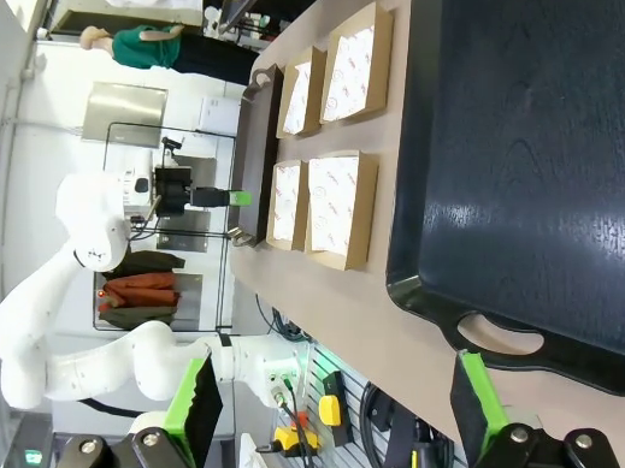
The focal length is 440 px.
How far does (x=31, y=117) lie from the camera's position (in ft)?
11.10

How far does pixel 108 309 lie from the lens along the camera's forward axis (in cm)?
367.5

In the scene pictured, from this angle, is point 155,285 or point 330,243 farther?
point 155,285

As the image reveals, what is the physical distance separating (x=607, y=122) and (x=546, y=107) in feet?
0.19

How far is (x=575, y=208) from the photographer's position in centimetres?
26.2

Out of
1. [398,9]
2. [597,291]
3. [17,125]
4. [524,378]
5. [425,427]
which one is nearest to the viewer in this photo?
[597,291]

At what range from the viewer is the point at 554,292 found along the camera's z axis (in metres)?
0.27

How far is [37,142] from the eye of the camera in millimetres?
3427

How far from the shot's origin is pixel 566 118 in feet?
0.88

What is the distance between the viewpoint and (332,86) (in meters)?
0.60

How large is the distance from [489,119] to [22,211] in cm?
418.2

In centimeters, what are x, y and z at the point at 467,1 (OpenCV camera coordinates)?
(15.0, -22.8, 36.7)

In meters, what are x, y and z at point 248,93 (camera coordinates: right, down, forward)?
(-0.165, -0.363, 1.082)

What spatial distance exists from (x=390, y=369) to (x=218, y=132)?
3.81 m

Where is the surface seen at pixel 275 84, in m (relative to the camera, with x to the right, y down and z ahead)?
(-0.078, -0.307, 0.863)

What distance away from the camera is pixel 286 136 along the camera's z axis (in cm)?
80.5

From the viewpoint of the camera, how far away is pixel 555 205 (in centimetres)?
27.7

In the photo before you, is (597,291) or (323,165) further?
(323,165)

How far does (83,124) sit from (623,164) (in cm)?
416.1

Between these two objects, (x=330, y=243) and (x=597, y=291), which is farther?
(x=330, y=243)

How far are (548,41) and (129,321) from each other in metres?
4.06

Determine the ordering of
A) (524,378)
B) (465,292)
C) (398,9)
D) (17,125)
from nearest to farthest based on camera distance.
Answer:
1. (524,378)
2. (465,292)
3. (398,9)
4. (17,125)

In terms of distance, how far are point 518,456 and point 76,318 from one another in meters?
4.36
